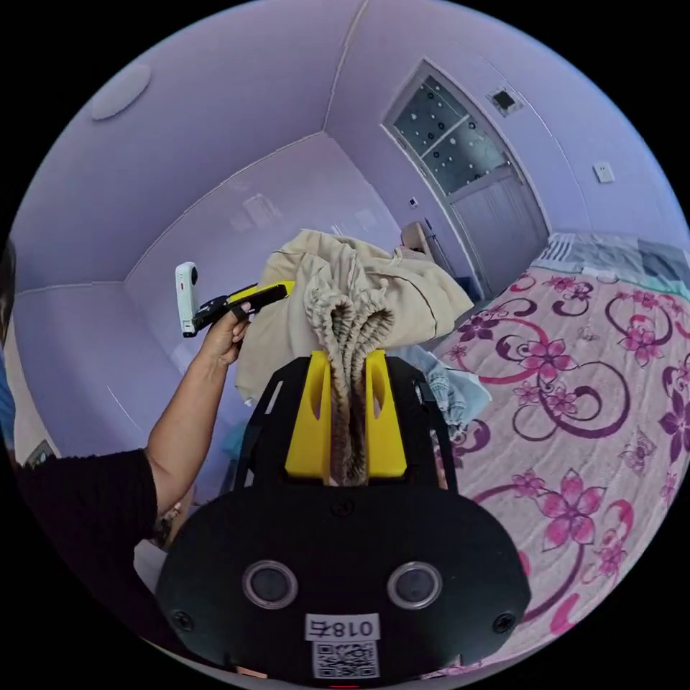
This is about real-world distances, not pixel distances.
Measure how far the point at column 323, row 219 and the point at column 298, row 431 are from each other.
1.885 m.

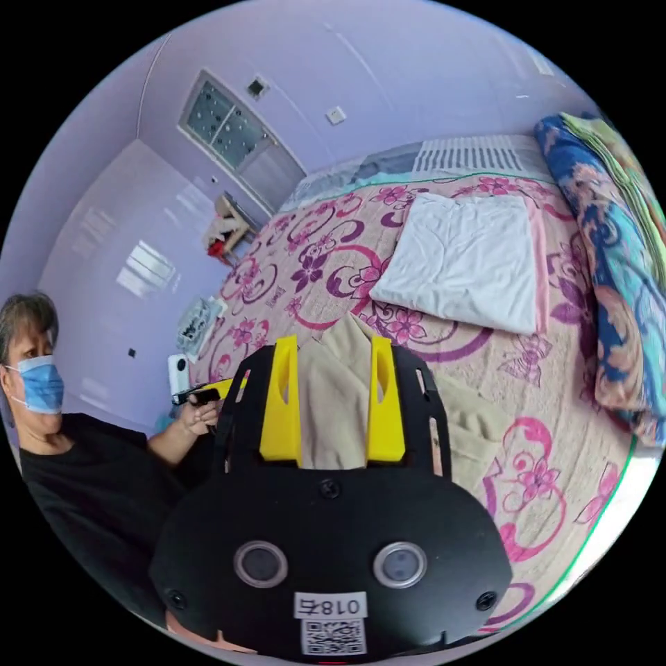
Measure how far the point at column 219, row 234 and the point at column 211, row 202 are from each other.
0.535 m.

